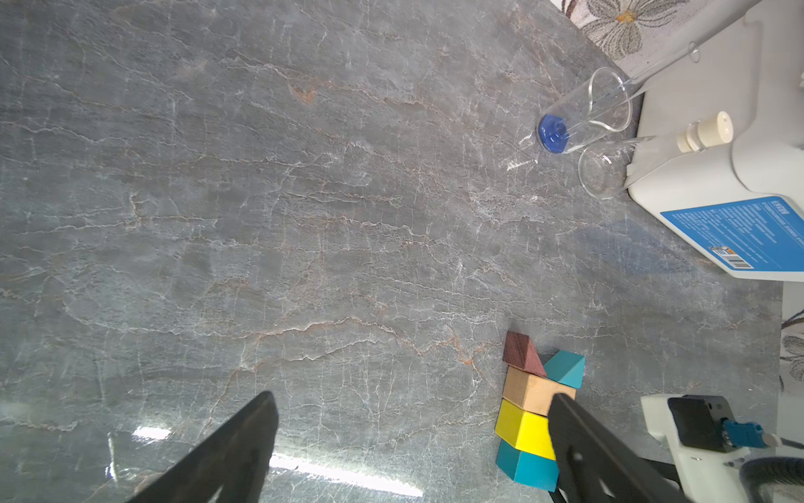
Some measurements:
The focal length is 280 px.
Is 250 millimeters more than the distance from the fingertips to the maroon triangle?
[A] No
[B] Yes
[B]
